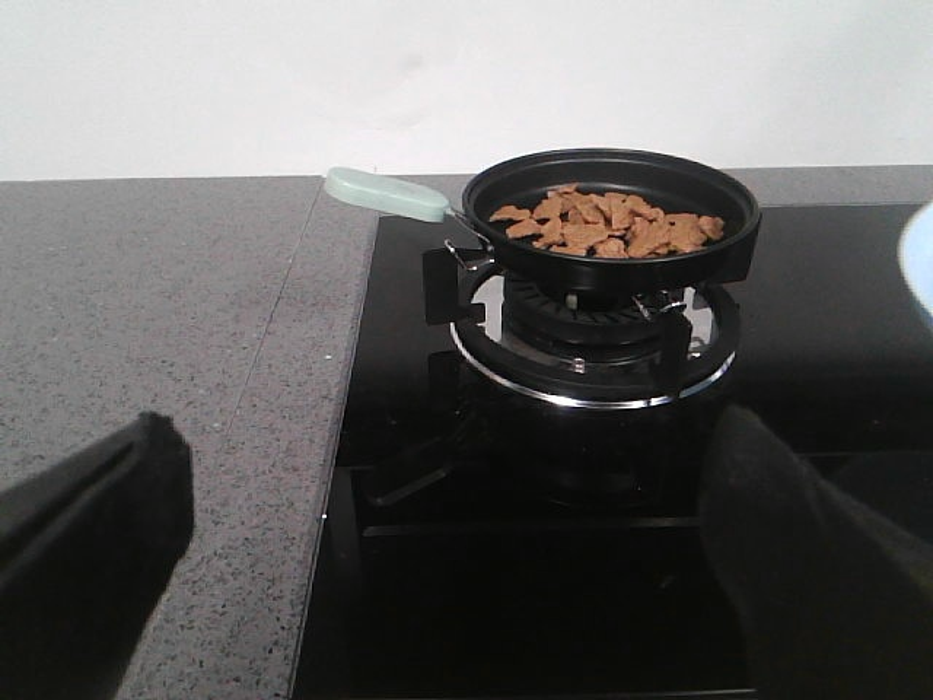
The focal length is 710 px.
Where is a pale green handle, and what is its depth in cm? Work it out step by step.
Location: (381, 193)
Edge pixels: (325, 181), (450, 208)
Size in pixels = √((450 - 325)² + (208 - 181)²) = 128 px
Real size ≈ 6.5 cm
Depth = focal length × real size / size in pixels = 710 × 6.5 / 128 = 36.1 cm
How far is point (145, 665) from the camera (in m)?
0.272
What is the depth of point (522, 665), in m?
0.266
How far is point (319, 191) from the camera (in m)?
0.651
